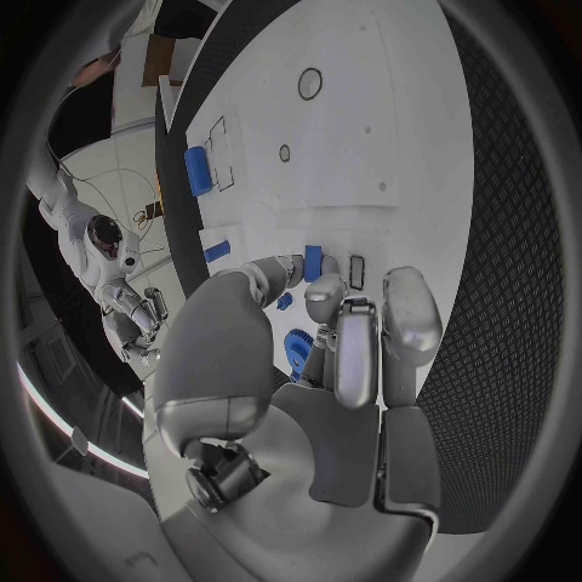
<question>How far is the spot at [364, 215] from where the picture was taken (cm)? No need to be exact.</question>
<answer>Roughly 10 centimetres.</answer>
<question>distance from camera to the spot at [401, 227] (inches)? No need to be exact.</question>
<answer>Roughly 4 inches.</answer>
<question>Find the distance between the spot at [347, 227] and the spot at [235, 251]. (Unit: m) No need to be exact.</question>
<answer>Roughly 0.15 metres.</answer>
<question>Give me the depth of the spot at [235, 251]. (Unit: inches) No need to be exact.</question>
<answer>Roughly 8 inches.</answer>
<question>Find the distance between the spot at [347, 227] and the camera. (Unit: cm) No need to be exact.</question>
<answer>Roughly 12 centimetres.</answer>
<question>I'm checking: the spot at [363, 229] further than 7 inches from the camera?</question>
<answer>Nope.</answer>
